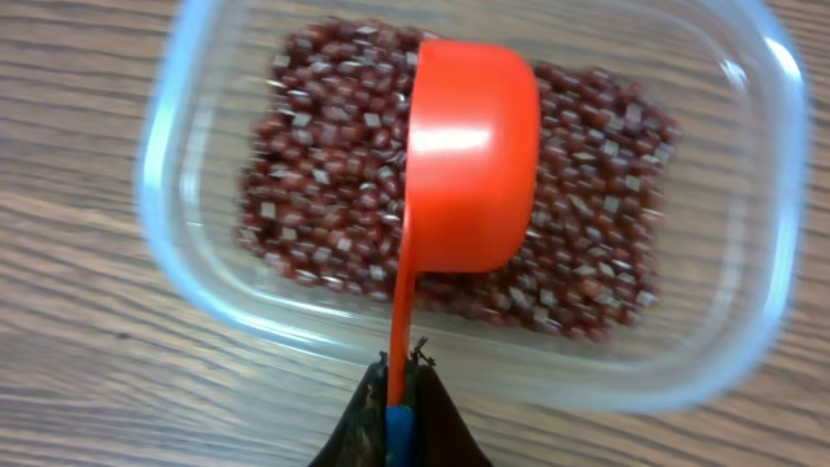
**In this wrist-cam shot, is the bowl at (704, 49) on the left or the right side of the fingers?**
Right.

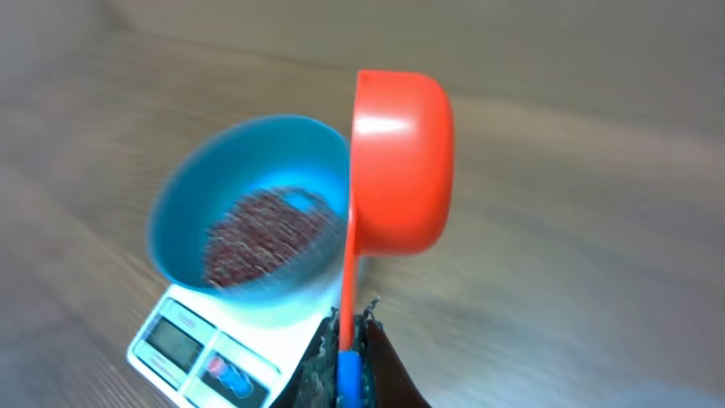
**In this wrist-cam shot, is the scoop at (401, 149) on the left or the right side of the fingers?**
Right.

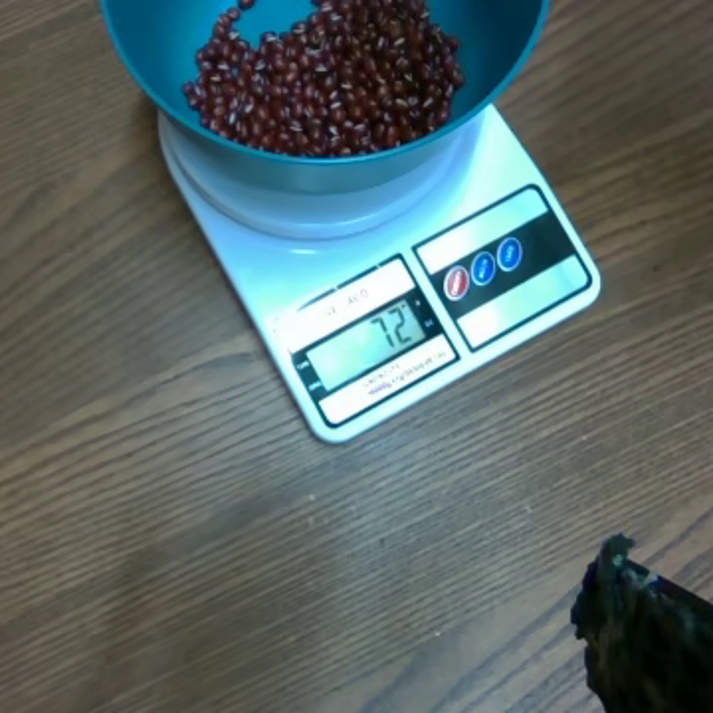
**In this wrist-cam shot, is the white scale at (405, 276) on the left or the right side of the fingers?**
Right.

